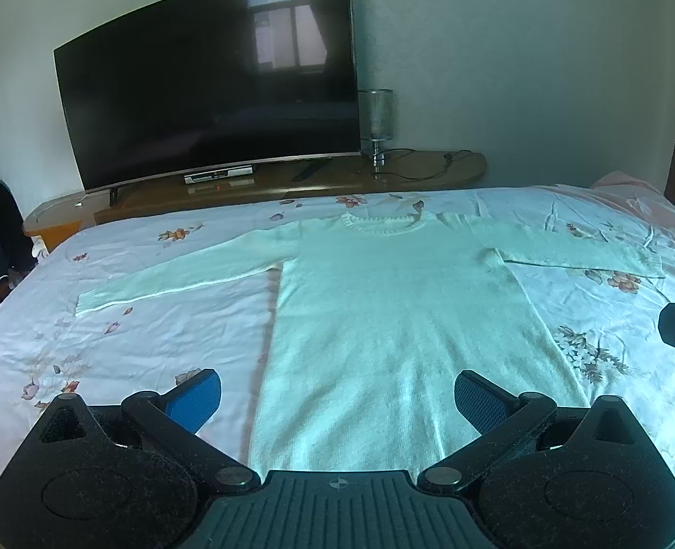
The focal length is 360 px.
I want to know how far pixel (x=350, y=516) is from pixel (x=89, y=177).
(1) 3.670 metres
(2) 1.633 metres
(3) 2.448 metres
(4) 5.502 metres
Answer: 2
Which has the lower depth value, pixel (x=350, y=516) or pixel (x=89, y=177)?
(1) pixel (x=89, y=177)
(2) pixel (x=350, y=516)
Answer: 2
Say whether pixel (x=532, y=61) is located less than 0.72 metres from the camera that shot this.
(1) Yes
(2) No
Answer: 2
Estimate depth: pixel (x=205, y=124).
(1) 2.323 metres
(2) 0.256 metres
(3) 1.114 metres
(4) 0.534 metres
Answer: 3
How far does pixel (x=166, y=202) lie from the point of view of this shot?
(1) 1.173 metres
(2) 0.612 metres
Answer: 1
